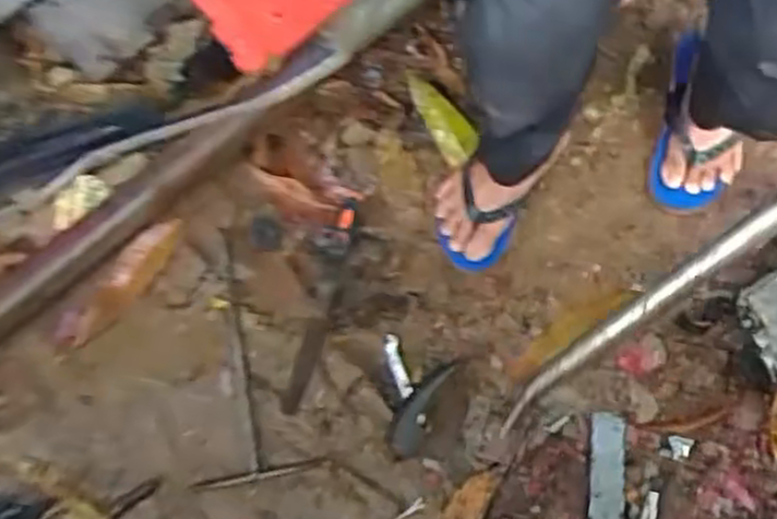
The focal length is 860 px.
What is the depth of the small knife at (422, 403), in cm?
105.8
